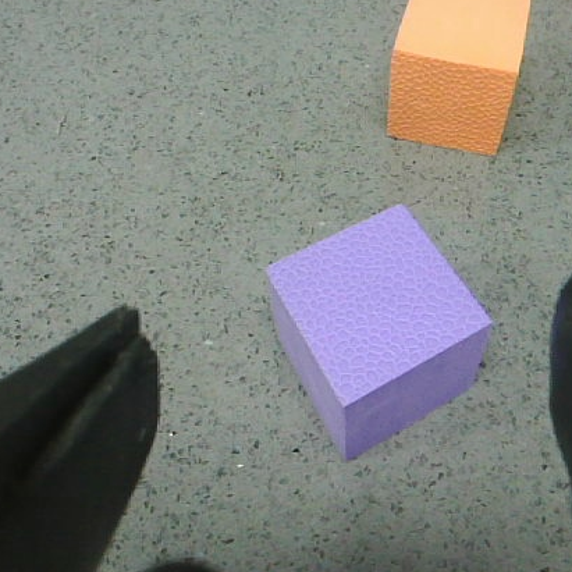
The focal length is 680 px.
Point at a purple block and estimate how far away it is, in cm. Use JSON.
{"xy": [383, 330], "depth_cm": 23.4}
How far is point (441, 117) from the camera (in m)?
0.344
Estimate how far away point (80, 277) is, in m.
0.311
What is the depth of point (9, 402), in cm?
7.6
